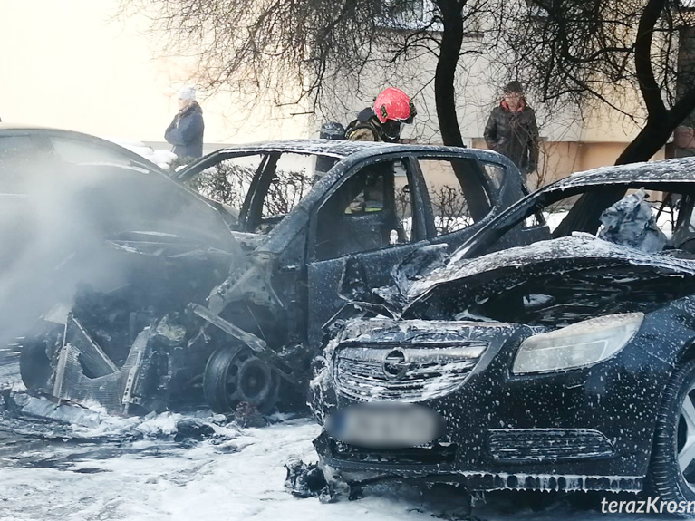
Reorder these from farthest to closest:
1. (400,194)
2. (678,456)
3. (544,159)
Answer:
(544,159)
(400,194)
(678,456)

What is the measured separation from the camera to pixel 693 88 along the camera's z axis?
12.1 metres

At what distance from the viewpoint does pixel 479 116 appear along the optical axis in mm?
19281

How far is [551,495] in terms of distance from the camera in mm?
4512

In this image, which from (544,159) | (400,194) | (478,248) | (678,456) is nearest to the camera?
(678,456)

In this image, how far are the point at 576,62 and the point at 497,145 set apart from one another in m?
1.82

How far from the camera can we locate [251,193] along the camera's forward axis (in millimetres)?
7613

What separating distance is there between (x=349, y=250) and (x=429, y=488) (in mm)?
2147

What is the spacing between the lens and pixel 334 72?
41.9ft

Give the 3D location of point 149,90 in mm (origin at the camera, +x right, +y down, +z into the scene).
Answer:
(-3213, -2771, 17453)

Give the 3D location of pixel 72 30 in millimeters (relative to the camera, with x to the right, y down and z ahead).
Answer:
(-4270, -3579, 16688)

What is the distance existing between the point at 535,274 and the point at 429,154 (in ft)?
8.94

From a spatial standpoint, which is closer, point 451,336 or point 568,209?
point 451,336

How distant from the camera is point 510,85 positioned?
40.4 feet

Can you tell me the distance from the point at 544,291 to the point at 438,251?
2.87 feet

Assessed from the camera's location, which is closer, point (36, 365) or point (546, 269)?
point (546, 269)

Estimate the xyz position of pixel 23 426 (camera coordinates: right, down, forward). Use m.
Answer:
(-1.81, 0.93, 6.00)

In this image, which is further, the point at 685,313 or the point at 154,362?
the point at 154,362

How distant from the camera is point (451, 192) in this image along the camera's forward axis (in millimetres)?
8867

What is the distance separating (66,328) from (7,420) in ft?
2.08

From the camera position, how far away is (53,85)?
16594 mm

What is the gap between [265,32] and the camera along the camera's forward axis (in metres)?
12.1

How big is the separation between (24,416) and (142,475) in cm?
144
